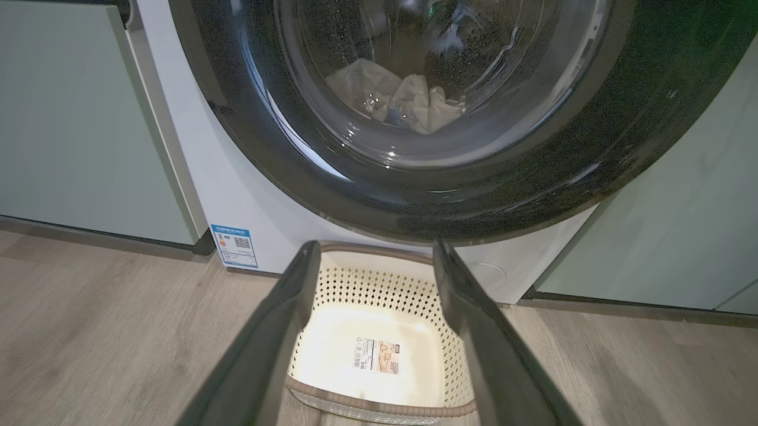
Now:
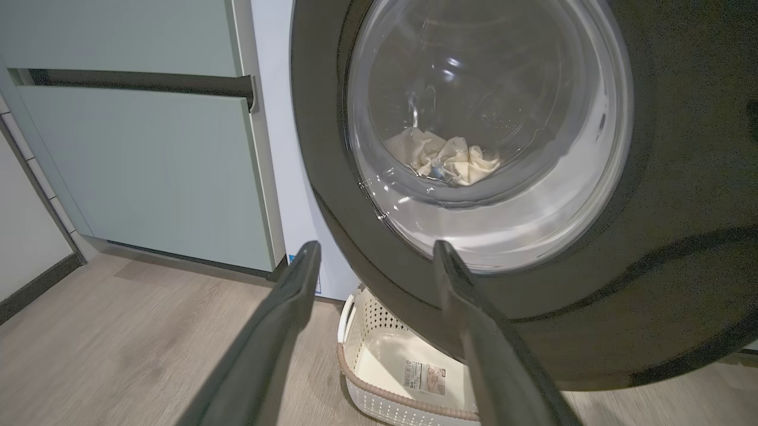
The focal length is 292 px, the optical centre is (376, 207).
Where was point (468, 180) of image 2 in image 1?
[428, 128]
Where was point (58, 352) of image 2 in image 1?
out of view
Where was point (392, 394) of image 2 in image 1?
[334, 393]
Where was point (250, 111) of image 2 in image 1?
[126, 27]
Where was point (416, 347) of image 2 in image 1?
[368, 321]
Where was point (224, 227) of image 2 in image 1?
[121, 192]
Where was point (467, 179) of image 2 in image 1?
[427, 127]
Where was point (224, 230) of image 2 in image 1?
[122, 196]
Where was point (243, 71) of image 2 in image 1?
out of view
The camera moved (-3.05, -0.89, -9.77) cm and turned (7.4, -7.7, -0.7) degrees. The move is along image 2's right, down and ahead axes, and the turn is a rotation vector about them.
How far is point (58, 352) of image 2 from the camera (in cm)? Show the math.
In image 1: out of view, so can't triangulate
Depth by eye ≈ 58.0 cm
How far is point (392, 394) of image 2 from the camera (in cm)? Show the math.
In image 1: (334, 393)
Lens distortion: small
With the camera's turn undone = (334, 393) rotated by (-7.4, 7.7, 0.7) degrees = (369, 448)
Parallax in y = 448 - 394 = 54 px
Pixels from centre = 448 - 207 = 241 px
Depth = (focal length * move down - pixels from centre * move ahead) / parallax = (292 * (-0.89) - 241 * (-9.77)) / 54 = (-259.88 - (-2354.57)) / 54 = 2094.69 / 54 = 38.8 cm
